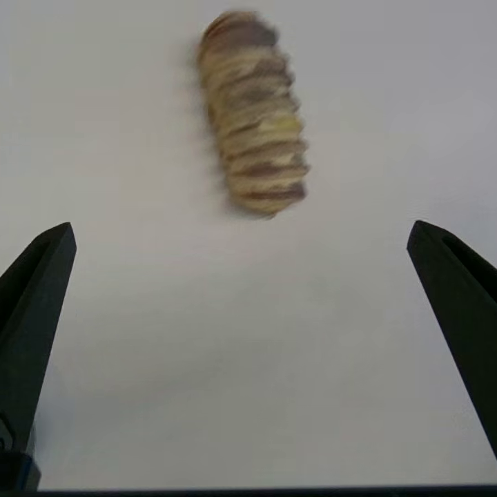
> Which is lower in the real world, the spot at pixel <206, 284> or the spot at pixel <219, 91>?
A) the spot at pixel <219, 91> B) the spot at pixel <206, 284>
B) the spot at pixel <206, 284>
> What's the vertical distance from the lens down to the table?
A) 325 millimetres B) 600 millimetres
A) 325 millimetres
